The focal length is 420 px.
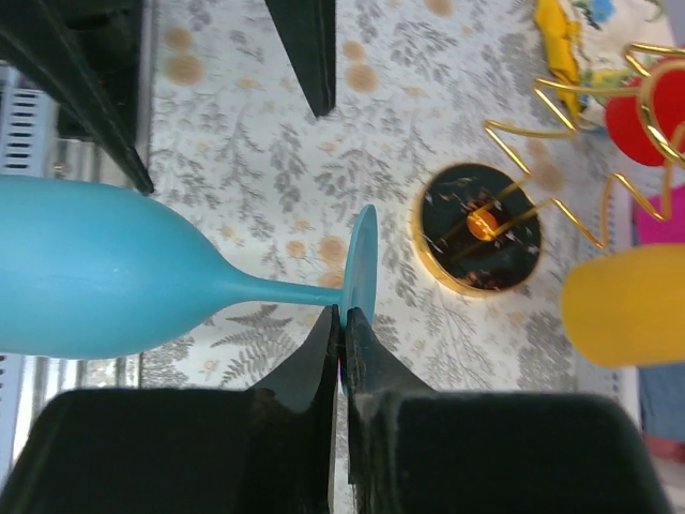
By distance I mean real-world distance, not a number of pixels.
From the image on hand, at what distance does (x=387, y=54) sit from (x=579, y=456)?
566 mm

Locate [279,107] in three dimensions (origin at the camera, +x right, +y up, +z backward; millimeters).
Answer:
(-74, 172, -466)

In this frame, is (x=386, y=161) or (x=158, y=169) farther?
(x=386, y=161)

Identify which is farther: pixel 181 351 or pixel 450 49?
pixel 450 49

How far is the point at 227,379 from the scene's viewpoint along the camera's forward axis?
0.377m

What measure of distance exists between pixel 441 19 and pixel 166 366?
21.43 inches

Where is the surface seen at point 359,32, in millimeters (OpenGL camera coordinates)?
(16, 288, -522)

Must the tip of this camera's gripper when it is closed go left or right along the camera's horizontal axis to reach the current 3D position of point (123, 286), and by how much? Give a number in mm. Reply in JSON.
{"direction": "left", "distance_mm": 80}

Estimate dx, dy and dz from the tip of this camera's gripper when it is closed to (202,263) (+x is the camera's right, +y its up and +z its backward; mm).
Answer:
(-56, 18, -16)

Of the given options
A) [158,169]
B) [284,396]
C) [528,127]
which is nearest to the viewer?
[284,396]

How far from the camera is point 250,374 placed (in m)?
0.383

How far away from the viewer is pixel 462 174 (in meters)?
0.474

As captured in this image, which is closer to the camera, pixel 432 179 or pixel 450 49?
pixel 432 179

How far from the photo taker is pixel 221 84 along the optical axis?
458mm

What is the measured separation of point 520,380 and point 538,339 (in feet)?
0.170

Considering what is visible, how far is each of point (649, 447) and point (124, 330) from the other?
483 millimetres

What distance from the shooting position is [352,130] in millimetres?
481

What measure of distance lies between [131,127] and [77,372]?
23.6cm

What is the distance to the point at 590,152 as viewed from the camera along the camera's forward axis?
1.831 feet

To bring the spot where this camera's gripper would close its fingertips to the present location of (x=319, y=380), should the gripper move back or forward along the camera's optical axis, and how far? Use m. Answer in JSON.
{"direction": "back", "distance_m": 0.067}

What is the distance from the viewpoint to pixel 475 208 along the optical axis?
0.465 metres

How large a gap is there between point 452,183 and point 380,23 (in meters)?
0.242

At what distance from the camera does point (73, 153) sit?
40.0 centimetres

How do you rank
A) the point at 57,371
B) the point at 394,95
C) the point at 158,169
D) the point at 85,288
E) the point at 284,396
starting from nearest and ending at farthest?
the point at 284,396 < the point at 85,288 < the point at 57,371 < the point at 158,169 < the point at 394,95

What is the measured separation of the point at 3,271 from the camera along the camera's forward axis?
0.466 feet

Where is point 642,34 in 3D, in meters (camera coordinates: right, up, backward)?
(0.420, 0.321, -0.587)

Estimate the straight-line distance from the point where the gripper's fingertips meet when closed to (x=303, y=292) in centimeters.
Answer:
2.3
